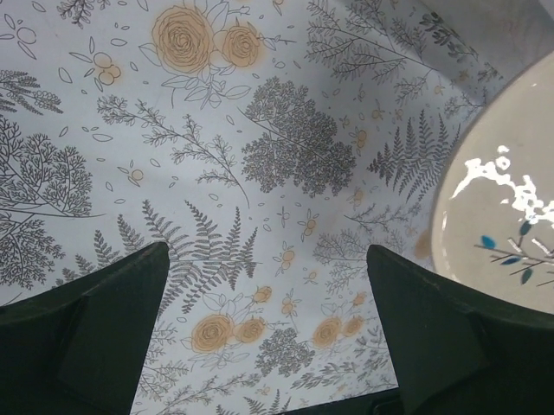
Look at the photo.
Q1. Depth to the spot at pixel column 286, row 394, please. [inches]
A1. 15.3

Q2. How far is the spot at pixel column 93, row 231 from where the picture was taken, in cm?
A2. 22.6

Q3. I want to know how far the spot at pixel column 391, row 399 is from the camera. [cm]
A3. 52.0

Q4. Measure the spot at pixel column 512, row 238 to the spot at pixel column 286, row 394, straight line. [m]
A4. 0.298

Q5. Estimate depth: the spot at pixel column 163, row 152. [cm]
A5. 23.3

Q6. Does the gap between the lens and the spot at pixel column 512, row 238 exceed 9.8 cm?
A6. yes

